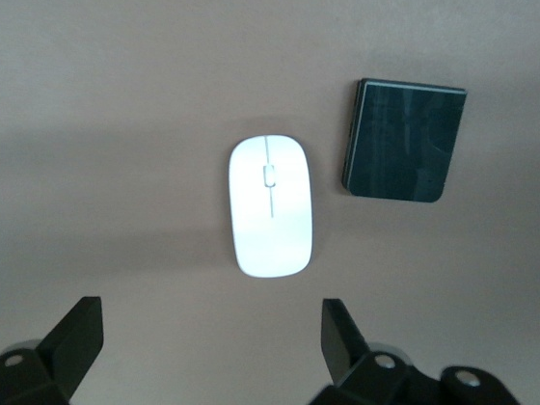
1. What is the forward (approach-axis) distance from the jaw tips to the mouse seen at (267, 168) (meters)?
It's 0.122 m.
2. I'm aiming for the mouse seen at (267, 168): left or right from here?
For the mouse seen at (267, 168), it's right.
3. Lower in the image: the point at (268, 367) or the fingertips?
The point at (268, 367) is lower in the image.
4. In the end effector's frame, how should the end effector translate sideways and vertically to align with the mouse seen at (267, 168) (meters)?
It's 0.034 m to the right and 0.059 m up in the gripper's frame.
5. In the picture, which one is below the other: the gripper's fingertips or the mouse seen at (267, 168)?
The gripper's fingertips appear below the mouse seen at (267, 168) in the picture.
